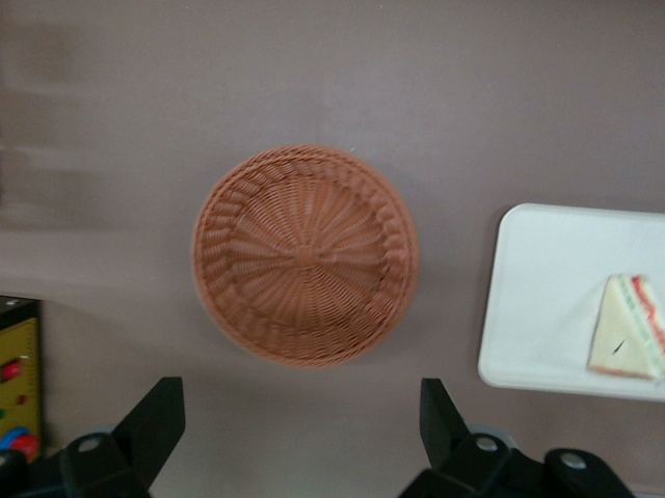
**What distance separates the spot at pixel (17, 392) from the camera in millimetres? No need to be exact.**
567

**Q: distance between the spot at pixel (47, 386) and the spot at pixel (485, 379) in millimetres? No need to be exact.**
670

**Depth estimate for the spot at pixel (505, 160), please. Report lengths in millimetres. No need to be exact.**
539

